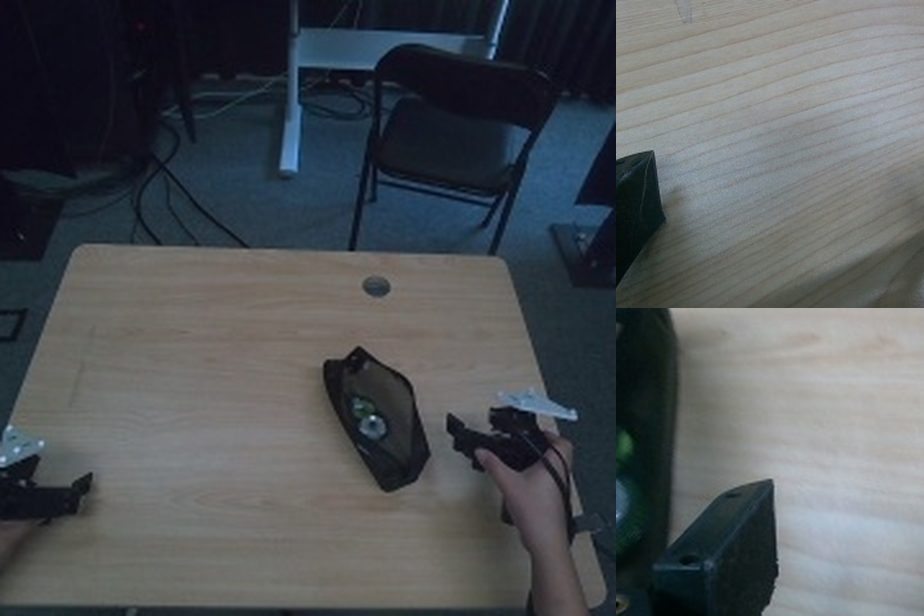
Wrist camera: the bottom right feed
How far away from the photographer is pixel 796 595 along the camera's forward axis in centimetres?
15.3

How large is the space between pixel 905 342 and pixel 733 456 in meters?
0.095

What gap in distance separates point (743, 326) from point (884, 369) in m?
0.085

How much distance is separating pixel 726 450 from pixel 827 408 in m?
0.046

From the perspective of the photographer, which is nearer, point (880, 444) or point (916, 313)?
point (880, 444)

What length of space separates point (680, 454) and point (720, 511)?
4.81 inches

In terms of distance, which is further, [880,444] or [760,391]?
[760,391]

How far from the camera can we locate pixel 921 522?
6.06 inches

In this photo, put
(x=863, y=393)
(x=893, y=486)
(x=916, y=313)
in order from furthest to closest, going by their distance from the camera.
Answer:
1. (x=916, y=313)
2. (x=863, y=393)
3. (x=893, y=486)

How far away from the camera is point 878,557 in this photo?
15.2 cm

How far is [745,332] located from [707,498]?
3.96 inches

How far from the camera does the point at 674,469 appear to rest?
0.205 metres

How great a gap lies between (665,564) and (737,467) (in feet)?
0.405

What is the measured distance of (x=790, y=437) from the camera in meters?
0.196

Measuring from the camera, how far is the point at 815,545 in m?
0.162

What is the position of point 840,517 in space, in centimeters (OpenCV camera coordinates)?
(2.6, 2.0, 16.6)

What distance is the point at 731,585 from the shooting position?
3.08 inches

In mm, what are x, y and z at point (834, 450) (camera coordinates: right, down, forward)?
(26, -5, 185)

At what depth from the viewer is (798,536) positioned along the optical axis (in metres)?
0.167

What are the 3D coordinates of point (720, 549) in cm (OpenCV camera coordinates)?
(-0.8, 1.4, 7.6)

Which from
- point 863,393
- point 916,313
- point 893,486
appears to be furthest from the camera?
point 916,313

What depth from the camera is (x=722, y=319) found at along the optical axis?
0.260 metres
